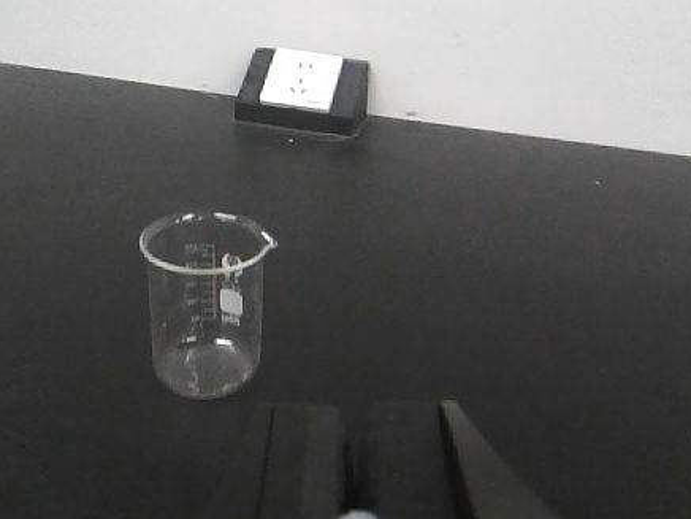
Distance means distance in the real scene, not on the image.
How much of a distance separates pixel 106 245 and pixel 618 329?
1.350 ft

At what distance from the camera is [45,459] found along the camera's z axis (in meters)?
0.429

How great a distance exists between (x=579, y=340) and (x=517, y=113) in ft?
1.507

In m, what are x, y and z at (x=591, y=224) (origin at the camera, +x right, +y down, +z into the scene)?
(0.236, -0.033, 0.747)

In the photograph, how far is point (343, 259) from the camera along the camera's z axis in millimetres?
653

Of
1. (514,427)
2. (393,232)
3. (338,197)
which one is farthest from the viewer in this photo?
(338,197)

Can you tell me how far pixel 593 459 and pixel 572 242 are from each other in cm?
29.2

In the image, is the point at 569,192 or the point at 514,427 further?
the point at 569,192

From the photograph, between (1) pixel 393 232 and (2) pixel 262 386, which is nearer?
(2) pixel 262 386

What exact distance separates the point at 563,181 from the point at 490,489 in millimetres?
783

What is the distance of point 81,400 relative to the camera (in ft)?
1.553

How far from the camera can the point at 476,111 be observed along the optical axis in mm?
968

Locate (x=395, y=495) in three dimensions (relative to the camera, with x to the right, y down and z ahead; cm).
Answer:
(0.6, 2.9, 9.7)

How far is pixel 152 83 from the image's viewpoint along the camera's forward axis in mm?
1040

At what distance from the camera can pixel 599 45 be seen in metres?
0.901

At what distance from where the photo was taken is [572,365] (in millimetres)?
539

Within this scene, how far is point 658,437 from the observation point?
18.91 inches

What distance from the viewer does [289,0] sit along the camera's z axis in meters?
0.953

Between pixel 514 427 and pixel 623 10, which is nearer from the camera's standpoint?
pixel 514 427

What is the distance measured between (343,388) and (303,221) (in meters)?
0.245

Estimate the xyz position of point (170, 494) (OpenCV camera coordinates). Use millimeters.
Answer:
(-92, 123, 413)

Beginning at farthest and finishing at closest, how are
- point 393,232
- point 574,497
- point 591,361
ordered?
point 393,232 > point 591,361 > point 574,497

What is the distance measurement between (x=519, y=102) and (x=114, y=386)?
2.113 feet
